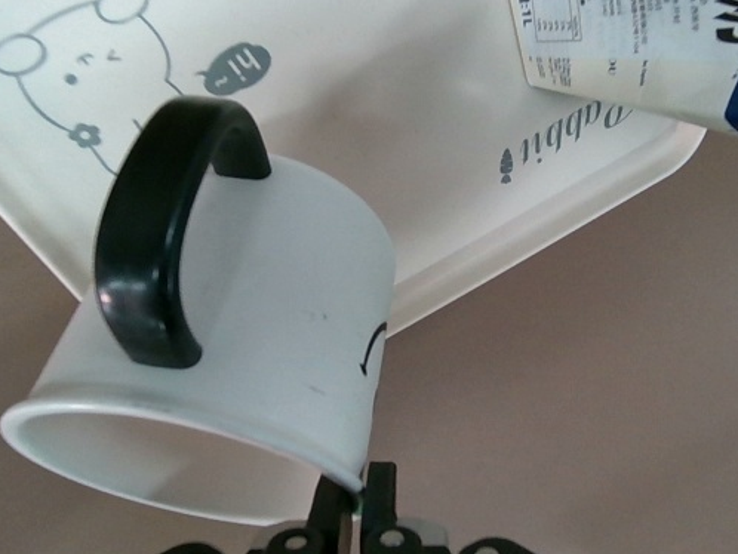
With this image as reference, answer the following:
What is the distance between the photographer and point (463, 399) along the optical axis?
0.33 metres

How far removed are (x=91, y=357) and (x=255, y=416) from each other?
0.04 metres

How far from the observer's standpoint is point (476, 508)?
0.38m

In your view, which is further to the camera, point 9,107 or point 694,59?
point 9,107

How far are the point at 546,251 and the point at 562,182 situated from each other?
3.8 centimetres

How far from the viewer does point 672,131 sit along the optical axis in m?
0.29

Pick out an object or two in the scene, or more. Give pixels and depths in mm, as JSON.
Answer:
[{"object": "cup", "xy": [258, 319], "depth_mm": 131}, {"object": "milk", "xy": [717, 19], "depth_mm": 162}]

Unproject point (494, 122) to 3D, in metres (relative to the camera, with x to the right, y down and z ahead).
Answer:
(0.058, -0.072, 0.264)

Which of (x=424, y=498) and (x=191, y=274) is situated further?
(x=424, y=498)

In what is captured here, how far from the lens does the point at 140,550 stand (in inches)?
12.43

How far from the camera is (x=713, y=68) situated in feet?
0.56

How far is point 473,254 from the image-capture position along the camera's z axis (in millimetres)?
289

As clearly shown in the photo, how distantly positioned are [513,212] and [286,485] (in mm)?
176

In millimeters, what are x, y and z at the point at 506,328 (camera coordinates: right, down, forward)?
(77, 29, 319)

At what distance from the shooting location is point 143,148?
0.11 m

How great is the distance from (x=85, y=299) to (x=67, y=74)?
0.11m

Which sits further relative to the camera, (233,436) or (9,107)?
(9,107)

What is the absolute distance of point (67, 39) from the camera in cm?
20.8
